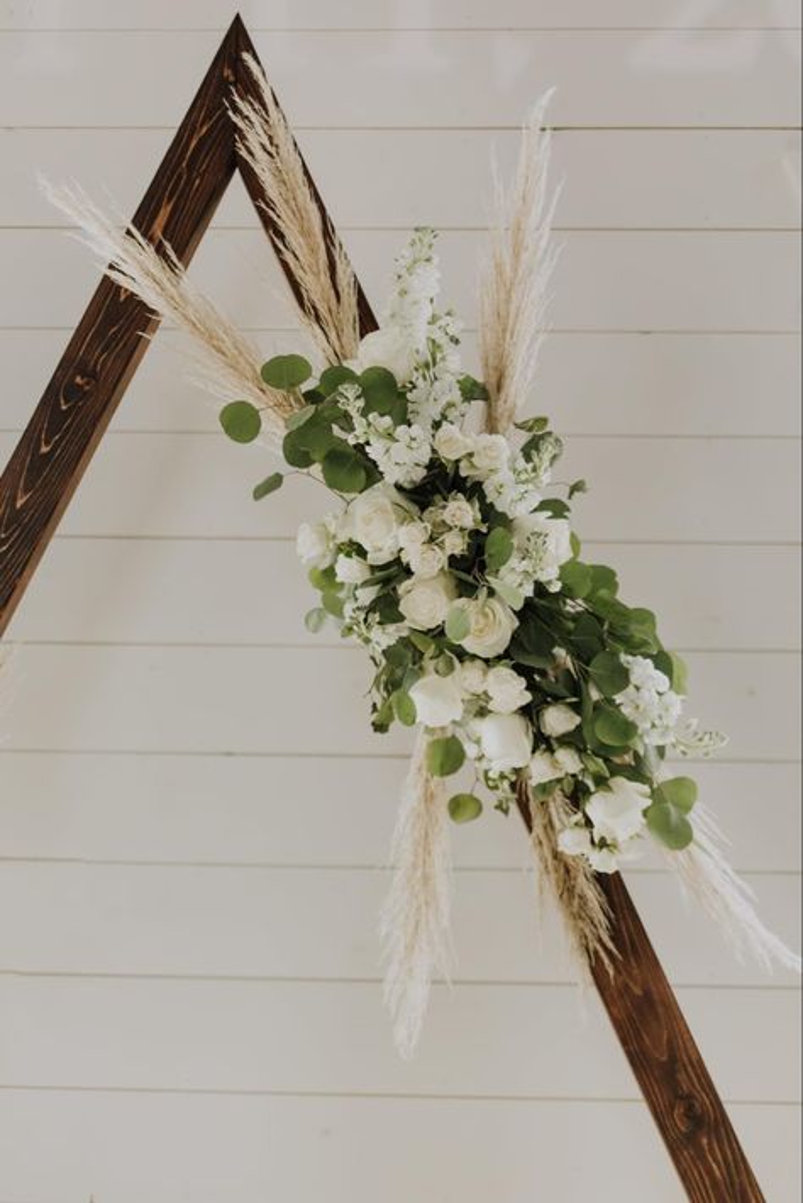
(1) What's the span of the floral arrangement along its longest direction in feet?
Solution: about 3.0 feet
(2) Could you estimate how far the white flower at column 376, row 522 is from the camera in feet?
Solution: about 4.6 feet
